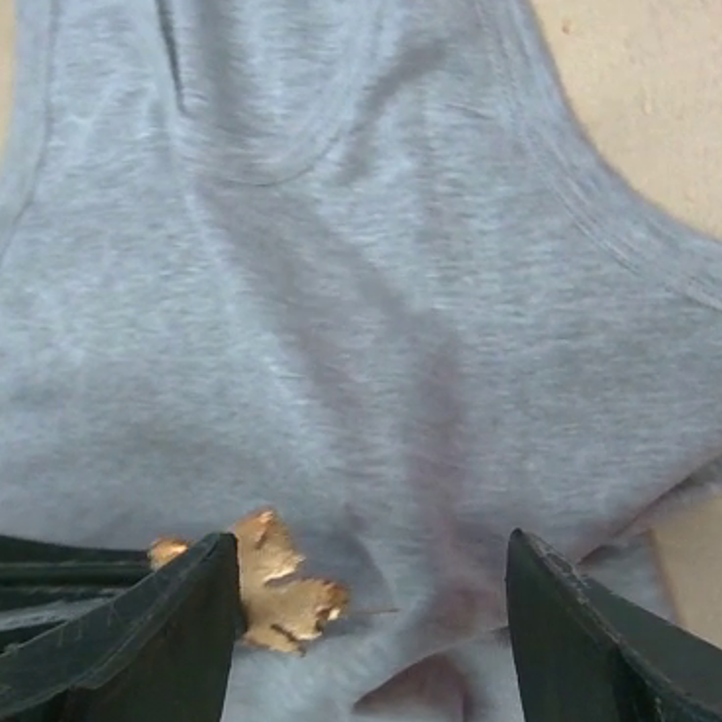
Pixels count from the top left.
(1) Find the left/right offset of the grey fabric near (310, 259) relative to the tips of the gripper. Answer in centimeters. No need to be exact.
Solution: left 2
